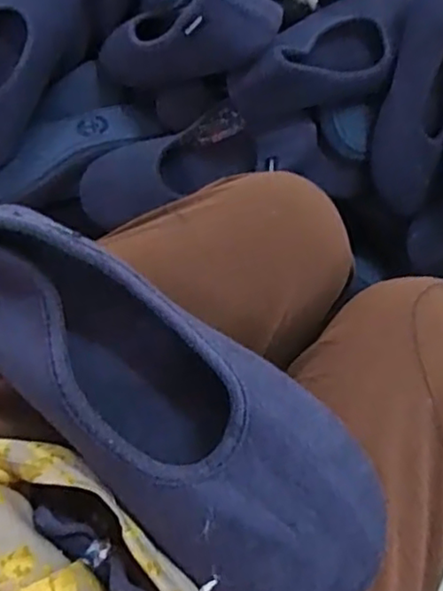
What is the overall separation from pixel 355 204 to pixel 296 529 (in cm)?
51.3

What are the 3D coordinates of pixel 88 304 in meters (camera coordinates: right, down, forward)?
(-0.066, 0.004, 0.328)

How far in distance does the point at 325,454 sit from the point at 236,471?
0.04 metres

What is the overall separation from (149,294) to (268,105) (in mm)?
417

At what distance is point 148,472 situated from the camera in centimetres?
28.3

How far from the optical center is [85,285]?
1.071 ft

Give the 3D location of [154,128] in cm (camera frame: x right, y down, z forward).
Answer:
(-7.5, -18.9, 73.7)

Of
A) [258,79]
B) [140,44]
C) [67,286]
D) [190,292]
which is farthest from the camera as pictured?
[140,44]

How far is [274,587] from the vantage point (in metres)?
0.28

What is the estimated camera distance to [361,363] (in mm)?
343

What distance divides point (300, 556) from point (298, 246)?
0.585 feet

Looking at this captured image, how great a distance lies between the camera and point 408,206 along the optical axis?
708mm

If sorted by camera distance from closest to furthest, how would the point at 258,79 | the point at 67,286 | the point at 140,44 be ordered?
the point at 67,286
the point at 258,79
the point at 140,44

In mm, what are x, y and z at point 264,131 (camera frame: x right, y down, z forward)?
(46, -173, 686)

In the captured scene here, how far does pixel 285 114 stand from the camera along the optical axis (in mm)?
681

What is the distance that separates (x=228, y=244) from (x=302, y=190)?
61 mm

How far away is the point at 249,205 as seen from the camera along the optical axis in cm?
38.4

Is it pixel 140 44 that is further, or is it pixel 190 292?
pixel 140 44

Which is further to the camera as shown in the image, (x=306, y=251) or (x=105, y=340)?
(x=306, y=251)

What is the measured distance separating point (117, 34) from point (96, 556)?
604 millimetres

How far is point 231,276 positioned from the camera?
37.2cm

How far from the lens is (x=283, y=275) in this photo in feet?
1.25

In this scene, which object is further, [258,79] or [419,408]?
[258,79]
